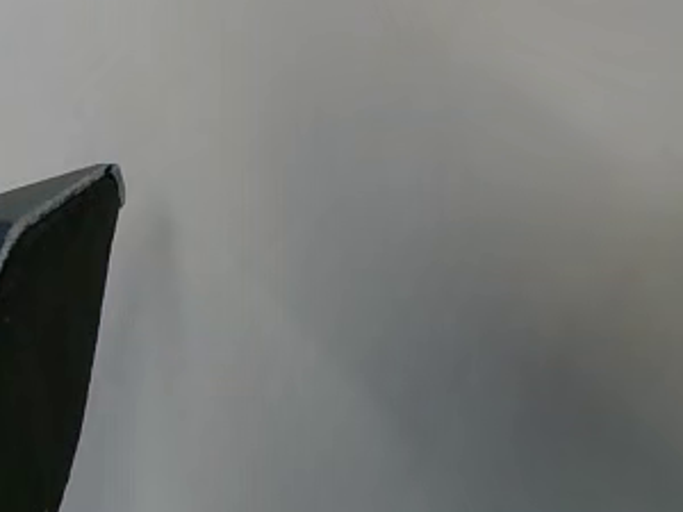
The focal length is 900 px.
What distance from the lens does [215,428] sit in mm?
111

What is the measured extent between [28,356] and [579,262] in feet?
0.208

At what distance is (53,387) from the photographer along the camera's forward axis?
0.269 feet

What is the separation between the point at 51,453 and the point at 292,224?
0.049 m

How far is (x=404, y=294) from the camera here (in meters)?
0.113

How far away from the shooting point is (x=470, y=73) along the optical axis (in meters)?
0.126

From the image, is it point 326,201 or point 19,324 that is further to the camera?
point 326,201

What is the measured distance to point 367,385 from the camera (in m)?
0.109

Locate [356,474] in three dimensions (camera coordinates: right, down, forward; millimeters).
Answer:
(2, 24, 105)

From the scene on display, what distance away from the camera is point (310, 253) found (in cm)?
11.8

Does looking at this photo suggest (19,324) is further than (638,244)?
No

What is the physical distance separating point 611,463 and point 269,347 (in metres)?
0.042

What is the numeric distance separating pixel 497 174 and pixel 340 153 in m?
0.022

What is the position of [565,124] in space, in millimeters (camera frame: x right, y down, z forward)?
(30, -18, 118)

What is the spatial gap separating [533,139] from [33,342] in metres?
0.069

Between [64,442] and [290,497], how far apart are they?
30 mm

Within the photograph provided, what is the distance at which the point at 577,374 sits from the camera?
4.15 inches

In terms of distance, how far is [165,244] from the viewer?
125 millimetres

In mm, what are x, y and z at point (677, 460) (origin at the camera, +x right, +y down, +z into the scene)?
(36, 21, 99)

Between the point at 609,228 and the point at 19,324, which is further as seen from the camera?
the point at 609,228

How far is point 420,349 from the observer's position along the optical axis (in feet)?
0.366
